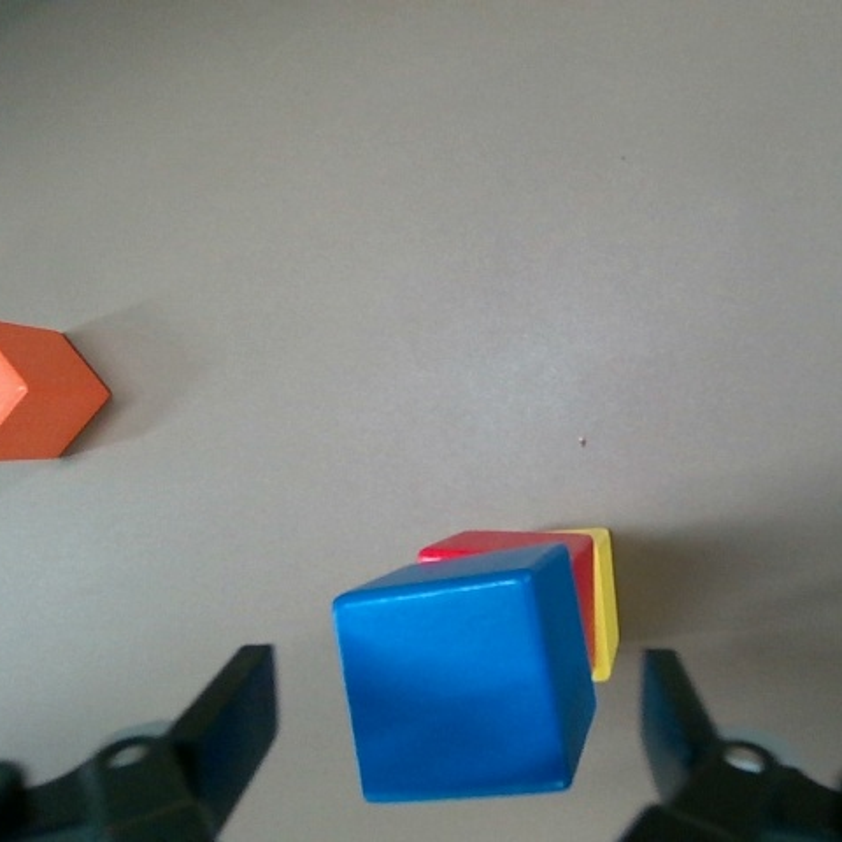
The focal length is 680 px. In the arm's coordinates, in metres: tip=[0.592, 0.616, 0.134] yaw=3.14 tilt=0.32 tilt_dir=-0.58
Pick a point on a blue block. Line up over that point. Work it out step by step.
Blue block: pixel (465, 658)
Where the gripper would land: (466, 670)
Error right in the picture ≈ 0.004 m
Error up in the picture ≈ 0.006 m
Picture right, in the arm's axes = (cos(yaw), sin(yaw)) = (cos(3.14), sin(3.14)) = (-1.000, 0.002)
Picture up, in the arm's axes = (-sin(yaw), cos(yaw)) = (-0.002, -1.000)
Move = error right × picture right + error up × picture up = 0.004 × (-1.000, 0.002) + 0.006 × (-0.002, -1.000) = (-0.004, -0.006) m
Goal = tip + move = (0.592, 0.616) + (-0.004, -0.006) = (0.588, 0.610) m
Length of the move = √((-0.004)² + (-0.006)²) = 0.007 m
Lined up before the move (within 0.02 m)? 0.007 < 0.02, so yes
